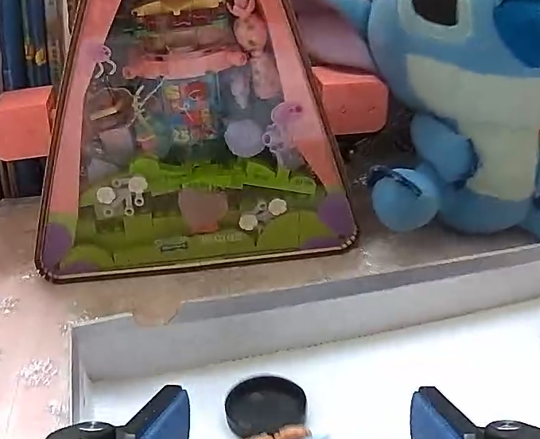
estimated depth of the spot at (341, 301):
10.4 in
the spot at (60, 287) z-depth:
12.1 in
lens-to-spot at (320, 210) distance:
12.9 in
